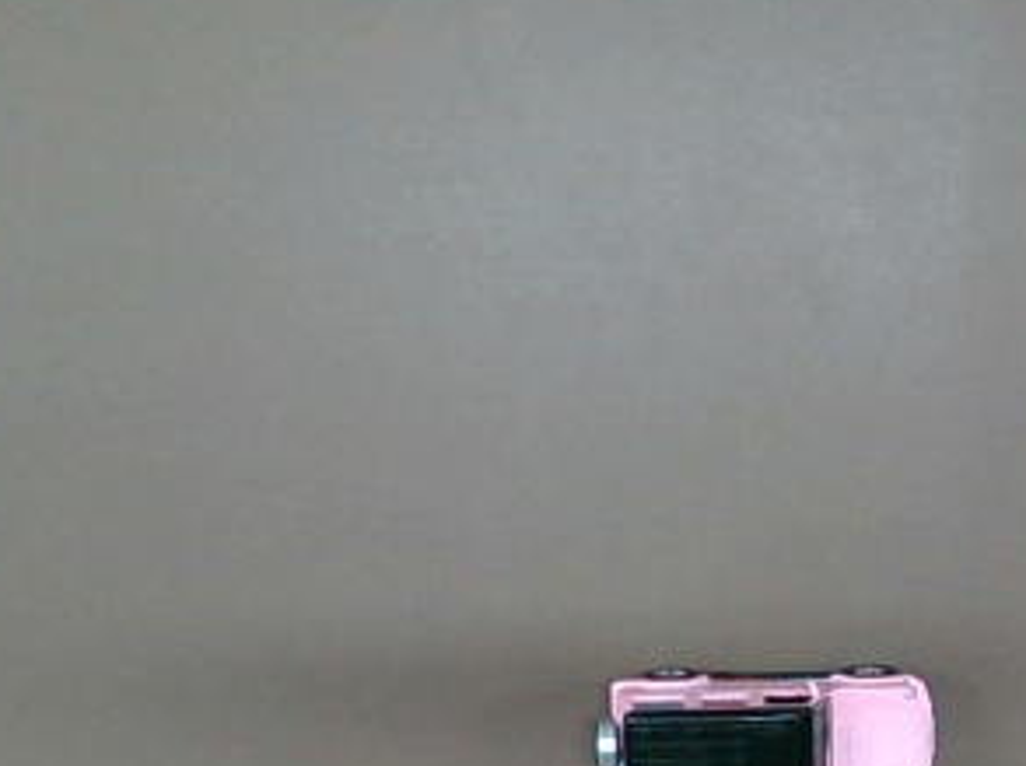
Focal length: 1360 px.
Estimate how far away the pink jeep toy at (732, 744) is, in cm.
52.2
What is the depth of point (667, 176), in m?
0.523
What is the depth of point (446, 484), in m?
0.536
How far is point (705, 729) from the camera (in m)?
0.500
